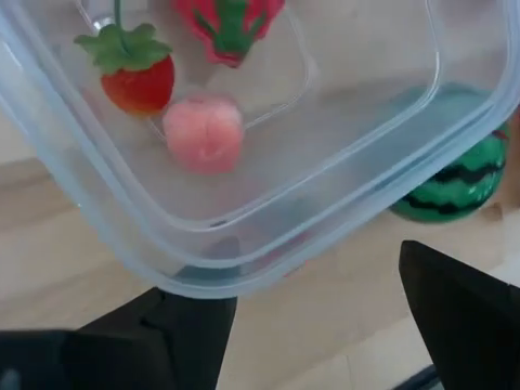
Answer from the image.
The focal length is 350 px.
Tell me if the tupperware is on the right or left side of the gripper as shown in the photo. right
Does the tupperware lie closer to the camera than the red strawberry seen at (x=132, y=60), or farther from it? farther
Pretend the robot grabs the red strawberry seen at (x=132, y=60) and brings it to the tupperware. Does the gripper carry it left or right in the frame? right
